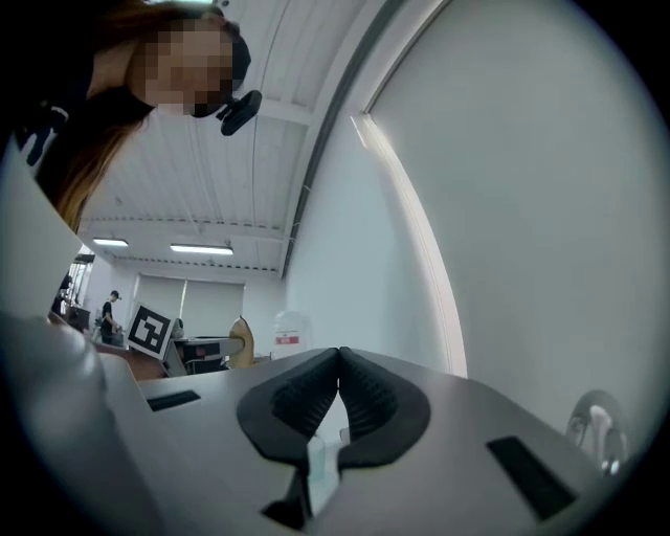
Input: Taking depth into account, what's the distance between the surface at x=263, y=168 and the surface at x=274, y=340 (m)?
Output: 2.08
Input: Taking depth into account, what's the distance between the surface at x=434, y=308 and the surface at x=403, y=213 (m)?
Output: 0.30
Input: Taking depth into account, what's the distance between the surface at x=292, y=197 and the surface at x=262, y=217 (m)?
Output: 0.95
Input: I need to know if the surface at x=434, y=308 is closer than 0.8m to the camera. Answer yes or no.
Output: Yes
